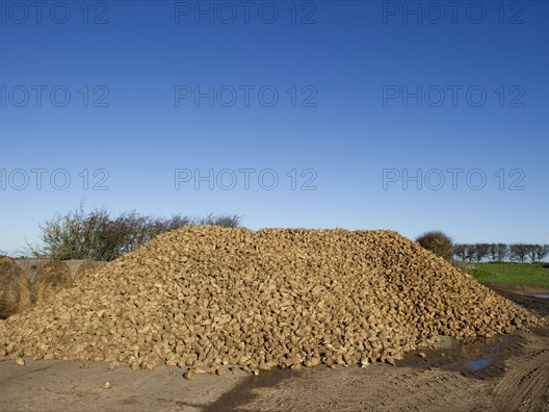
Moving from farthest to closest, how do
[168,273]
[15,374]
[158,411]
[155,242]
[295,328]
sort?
1. [155,242]
2. [168,273]
3. [295,328]
4. [15,374]
5. [158,411]

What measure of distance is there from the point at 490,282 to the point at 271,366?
1862 centimetres

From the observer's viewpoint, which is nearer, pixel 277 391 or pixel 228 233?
pixel 277 391

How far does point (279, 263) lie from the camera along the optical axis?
405 inches

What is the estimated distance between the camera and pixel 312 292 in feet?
30.3

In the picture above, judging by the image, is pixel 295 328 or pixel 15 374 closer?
pixel 15 374

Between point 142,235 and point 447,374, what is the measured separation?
11587mm

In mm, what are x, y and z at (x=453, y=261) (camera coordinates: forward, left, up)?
(23902, -8496, -2642)

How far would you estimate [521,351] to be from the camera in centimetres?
883

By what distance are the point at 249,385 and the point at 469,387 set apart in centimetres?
284

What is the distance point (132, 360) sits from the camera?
7121mm

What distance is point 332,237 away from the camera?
500 inches

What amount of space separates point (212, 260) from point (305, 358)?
11.2 ft

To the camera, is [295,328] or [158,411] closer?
[158,411]

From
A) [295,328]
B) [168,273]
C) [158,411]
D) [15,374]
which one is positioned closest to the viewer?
[158,411]

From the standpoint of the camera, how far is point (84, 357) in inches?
292

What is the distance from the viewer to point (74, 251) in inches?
562

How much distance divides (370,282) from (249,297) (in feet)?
10.5

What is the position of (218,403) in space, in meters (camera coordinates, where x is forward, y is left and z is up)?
(5.74, 0.63, -2.24)

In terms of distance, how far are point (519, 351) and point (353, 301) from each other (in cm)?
298

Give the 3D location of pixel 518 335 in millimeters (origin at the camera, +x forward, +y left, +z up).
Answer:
(10198, -4930, -2621)

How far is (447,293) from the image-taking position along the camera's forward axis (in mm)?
11085

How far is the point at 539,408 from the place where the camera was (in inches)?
230
